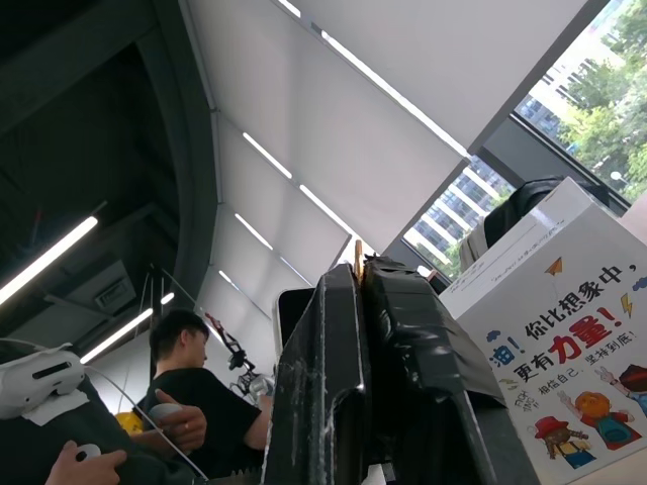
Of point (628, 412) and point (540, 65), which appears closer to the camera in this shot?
point (628, 412)

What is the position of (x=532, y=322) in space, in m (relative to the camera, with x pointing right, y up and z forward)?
(0.147, -0.054, 0.272)

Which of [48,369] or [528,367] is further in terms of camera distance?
[48,369]

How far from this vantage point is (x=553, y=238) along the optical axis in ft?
0.823

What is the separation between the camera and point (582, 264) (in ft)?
0.808

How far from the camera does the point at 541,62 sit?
120.8 centimetres

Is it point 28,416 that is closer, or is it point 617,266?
point 617,266

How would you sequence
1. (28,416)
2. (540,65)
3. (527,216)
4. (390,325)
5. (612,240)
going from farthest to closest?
(540,65) → (28,416) → (527,216) → (612,240) → (390,325)

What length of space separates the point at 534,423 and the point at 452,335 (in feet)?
0.945

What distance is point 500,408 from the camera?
0.059 m

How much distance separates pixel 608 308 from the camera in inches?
9.65

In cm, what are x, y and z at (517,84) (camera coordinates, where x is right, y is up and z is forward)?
(65.4, 52.2, 130.0)

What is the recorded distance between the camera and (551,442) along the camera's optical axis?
0.944 feet

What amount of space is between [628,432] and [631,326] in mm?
75

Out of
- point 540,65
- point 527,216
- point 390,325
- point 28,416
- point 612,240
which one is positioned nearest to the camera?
point 390,325

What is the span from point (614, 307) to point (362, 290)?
0.773 feet

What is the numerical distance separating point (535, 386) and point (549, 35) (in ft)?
4.028

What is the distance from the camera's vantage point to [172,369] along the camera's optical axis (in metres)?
1.196

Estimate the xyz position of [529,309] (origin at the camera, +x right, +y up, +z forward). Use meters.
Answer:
(0.144, -0.045, 0.271)

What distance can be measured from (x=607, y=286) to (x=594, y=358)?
0.165 ft

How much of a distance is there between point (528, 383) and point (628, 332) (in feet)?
0.240

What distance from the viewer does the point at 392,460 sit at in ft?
0.215

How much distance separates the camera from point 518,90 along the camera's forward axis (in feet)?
4.331
